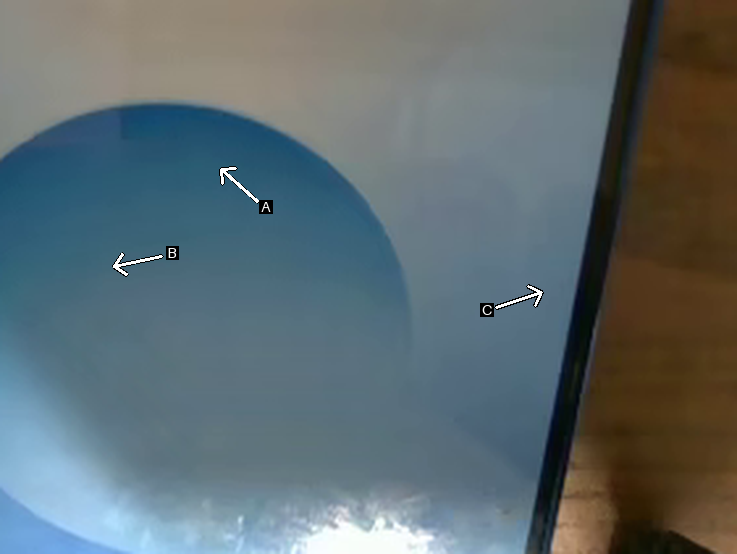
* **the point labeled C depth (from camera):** 8 centimeters
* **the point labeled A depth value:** 7 centimeters
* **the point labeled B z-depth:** 7 centimeters
